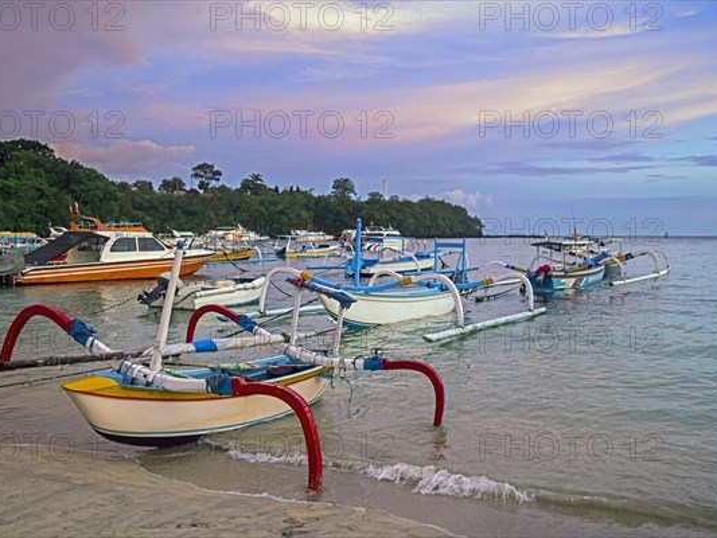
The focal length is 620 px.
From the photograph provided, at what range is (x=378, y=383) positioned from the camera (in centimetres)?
939

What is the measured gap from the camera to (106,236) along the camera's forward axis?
27.2 m

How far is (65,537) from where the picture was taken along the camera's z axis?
418cm

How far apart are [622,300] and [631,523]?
1870cm

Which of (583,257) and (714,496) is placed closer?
(714,496)

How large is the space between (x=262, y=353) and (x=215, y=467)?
20.0ft

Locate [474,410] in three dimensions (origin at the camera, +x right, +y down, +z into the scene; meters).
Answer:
(1.52, 1.86, 8.19)

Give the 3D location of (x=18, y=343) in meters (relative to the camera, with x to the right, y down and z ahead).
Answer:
(-6.73, 1.48, 12.09)

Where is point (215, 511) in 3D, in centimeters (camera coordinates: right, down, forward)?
(-109, 186, 472)

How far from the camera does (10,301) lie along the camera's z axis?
19.7 m

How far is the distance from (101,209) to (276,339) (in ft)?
204

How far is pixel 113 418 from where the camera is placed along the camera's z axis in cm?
566

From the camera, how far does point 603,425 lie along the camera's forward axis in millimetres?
7702

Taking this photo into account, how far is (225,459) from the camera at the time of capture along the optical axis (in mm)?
6056

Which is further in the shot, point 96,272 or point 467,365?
point 96,272

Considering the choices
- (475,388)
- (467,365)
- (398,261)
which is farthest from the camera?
(398,261)

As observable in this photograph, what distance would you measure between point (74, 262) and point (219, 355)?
713 inches

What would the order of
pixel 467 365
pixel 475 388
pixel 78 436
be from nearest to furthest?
pixel 78 436 → pixel 475 388 → pixel 467 365

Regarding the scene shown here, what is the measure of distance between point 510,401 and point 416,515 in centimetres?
409

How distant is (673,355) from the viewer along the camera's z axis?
485 inches

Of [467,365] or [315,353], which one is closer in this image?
[315,353]

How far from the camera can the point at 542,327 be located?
15.9 meters

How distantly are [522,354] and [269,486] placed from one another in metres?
7.92
